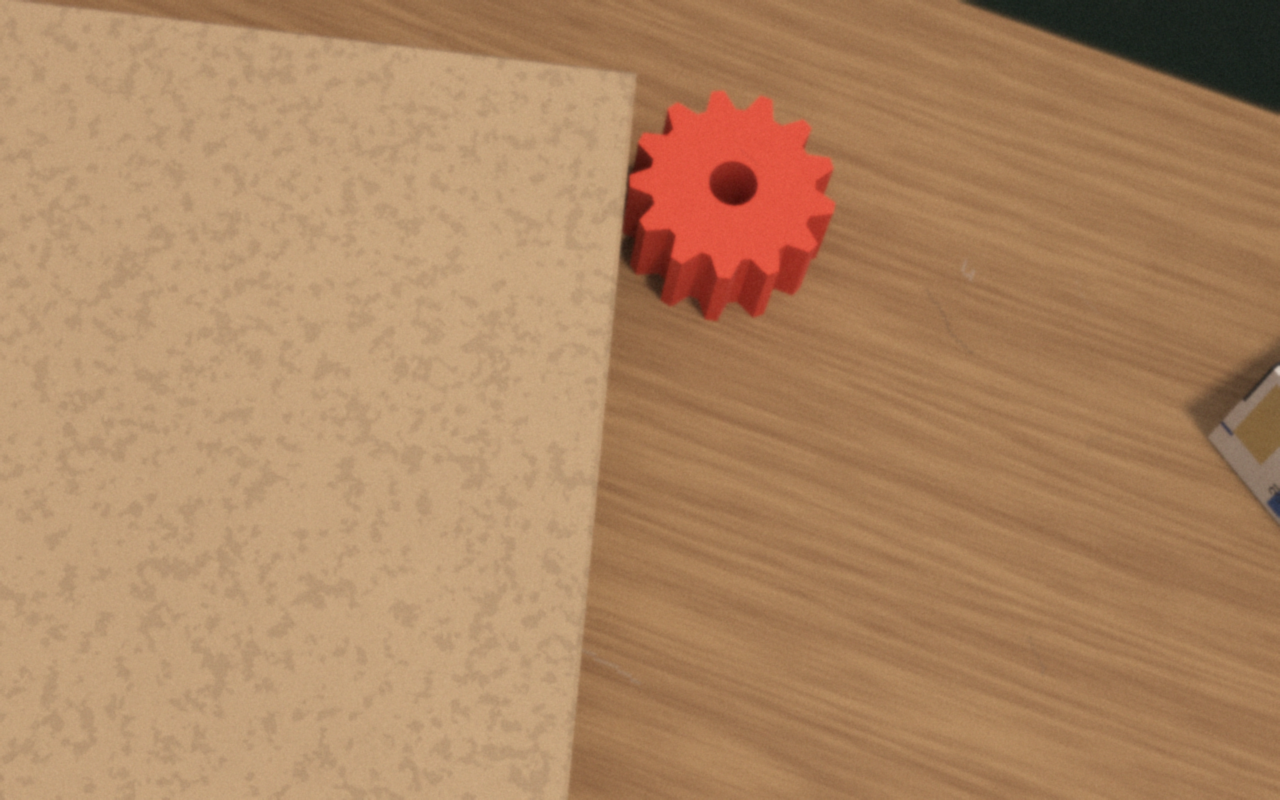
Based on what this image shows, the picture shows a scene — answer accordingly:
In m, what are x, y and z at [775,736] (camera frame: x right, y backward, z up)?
(0.022, -0.395, -0.054)

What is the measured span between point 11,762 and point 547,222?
119 millimetres

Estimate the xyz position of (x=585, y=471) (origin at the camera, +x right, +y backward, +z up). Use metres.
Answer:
(-0.009, -0.382, -0.011)

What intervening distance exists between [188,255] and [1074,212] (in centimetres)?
15.6

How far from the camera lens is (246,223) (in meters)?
0.392

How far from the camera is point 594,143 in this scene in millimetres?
402

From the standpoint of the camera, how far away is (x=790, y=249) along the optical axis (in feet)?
1.335

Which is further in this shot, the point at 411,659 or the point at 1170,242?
the point at 1170,242

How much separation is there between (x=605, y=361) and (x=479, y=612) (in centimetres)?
4.6

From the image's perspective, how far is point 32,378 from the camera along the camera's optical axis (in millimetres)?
379

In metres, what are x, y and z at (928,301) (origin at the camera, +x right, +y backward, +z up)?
(0.050, -0.425, 0.017)

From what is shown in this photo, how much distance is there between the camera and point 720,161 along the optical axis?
1.345 feet

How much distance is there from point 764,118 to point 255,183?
86mm

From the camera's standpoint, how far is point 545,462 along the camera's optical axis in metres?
0.382

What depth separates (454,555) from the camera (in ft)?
1.231

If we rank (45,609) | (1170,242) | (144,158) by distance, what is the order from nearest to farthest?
1. (45,609)
2. (144,158)
3. (1170,242)

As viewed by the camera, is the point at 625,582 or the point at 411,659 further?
the point at 625,582

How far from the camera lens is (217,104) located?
0.399 metres

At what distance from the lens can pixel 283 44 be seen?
404 mm

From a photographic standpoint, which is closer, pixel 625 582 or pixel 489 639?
pixel 489 639

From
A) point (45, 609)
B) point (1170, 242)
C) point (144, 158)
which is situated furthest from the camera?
point (1170, 242)

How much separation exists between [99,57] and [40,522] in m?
0.080

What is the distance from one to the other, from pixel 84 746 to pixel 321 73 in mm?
117
